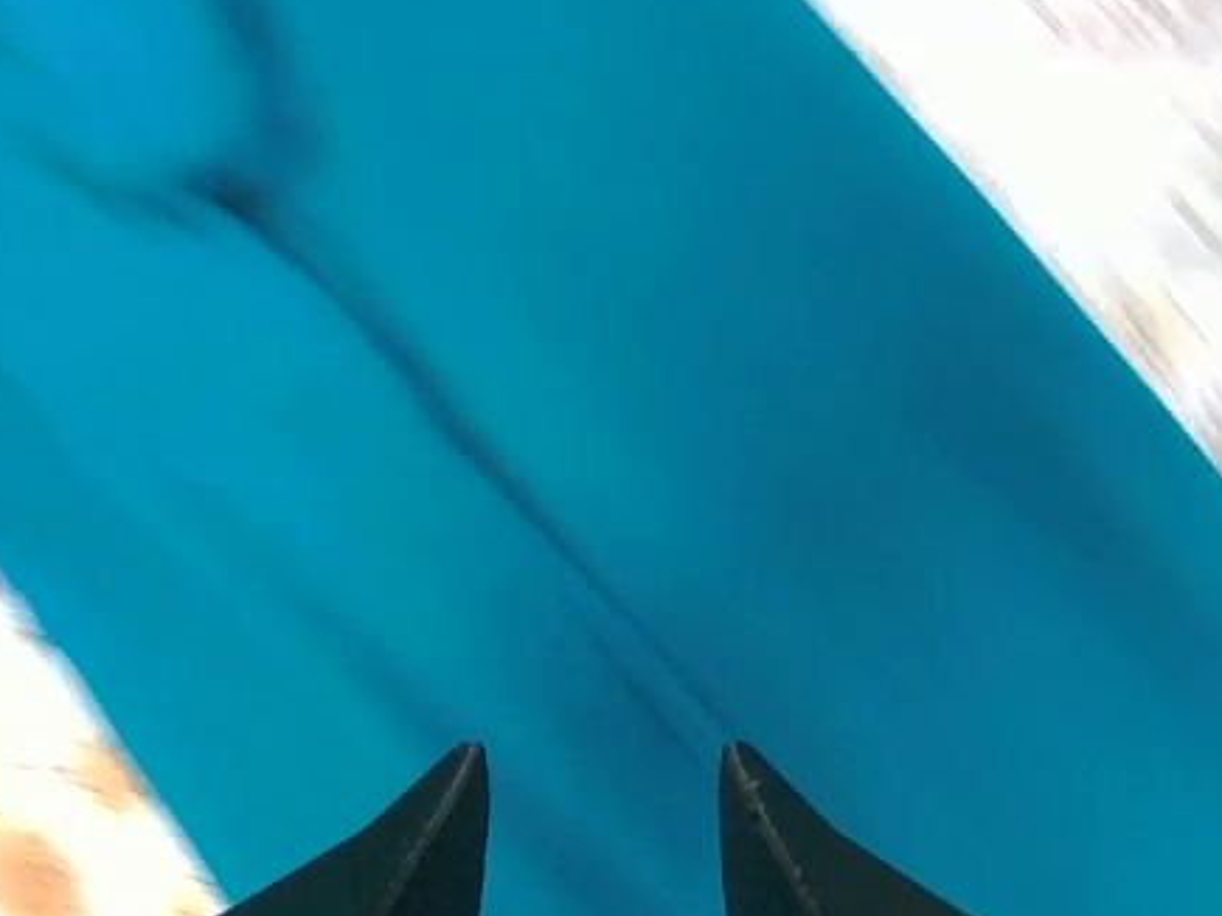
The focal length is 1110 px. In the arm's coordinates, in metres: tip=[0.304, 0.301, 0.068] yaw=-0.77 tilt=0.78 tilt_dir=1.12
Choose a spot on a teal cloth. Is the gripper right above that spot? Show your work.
Teal cloth: pixel (425, 344)
Spot straight below the gripper: (689, 693)
Error right in the image ~ -0.048 m
Error up in the image ~ 0.062 m
Image right, in the arm's axes = (cos(yaw), sin(yaw)) = (cos(-0.77), sin(-0.77)) = (0.718, -0.696)
Image up, in the arm's axes = (-sin(yaw), cos(yaw)) = (0.696, 0.718)
Move = error right * image right + error up * image up = -0.048 * (0.718, -0.696) + 0.062 * (0.696, 0.718) = (0.009, 0.078) m
Goal = tip + move = (0.304, 0.301) + (0.009, 0.078) = (0.313, 0.379) m
Length of the move = sqrt(0.009**2 + 0.078**2) = 0.079 m
Lined up (within 0.02 m)? 0.079 >= 0.02, so no
